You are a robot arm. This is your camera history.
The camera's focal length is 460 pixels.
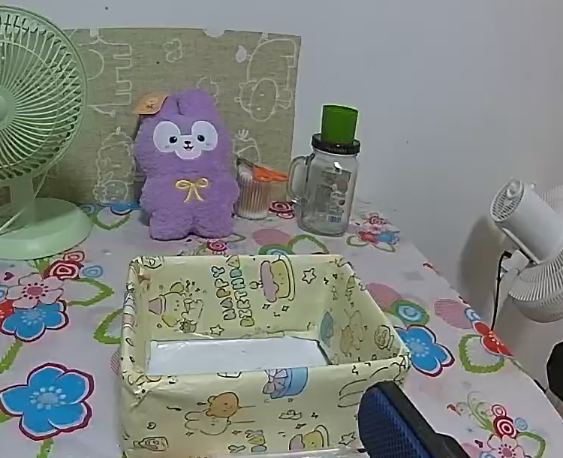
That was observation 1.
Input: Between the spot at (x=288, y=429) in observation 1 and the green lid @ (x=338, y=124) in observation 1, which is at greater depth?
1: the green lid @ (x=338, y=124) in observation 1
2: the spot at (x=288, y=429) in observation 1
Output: 1
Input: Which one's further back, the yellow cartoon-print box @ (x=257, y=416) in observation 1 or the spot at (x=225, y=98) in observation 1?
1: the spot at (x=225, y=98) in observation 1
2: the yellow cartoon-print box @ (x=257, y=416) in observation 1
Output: 1
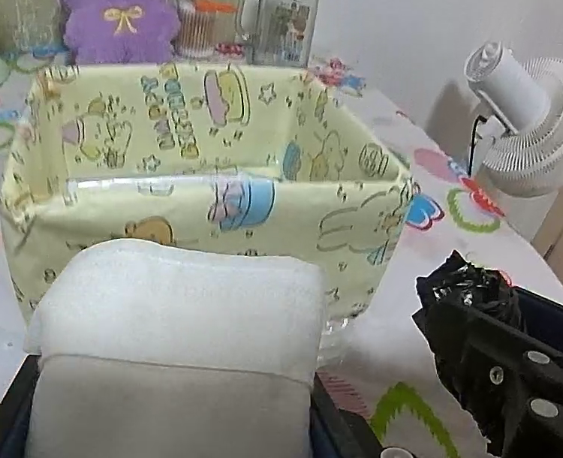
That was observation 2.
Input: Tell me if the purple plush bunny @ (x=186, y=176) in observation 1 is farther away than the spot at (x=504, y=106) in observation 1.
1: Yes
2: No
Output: 2
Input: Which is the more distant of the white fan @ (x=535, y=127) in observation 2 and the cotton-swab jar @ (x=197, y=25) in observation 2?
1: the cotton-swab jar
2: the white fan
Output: 2
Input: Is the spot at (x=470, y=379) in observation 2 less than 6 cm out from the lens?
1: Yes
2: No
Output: 2
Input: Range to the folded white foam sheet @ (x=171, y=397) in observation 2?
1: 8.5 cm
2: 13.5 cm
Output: 1
